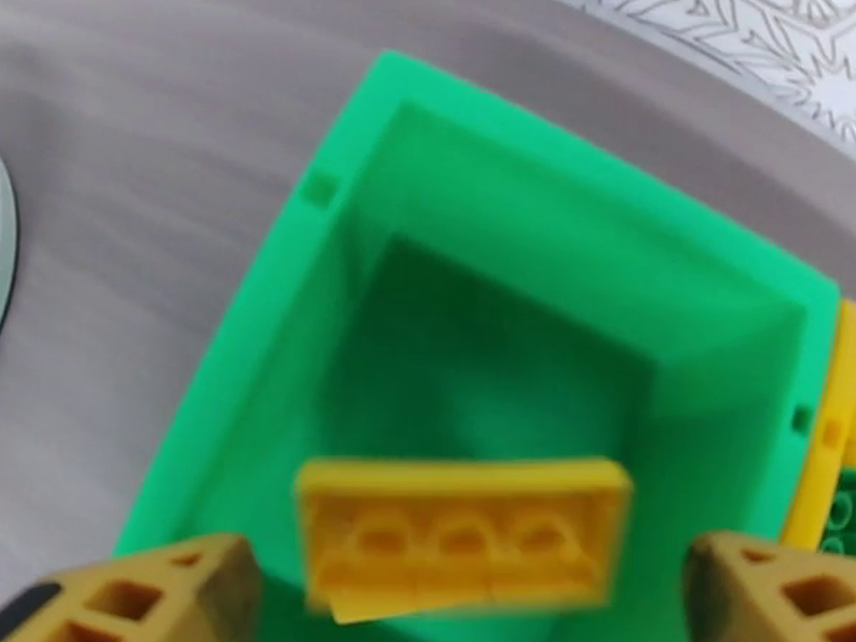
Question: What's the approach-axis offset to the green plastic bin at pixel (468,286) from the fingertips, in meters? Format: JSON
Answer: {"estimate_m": 0.107}

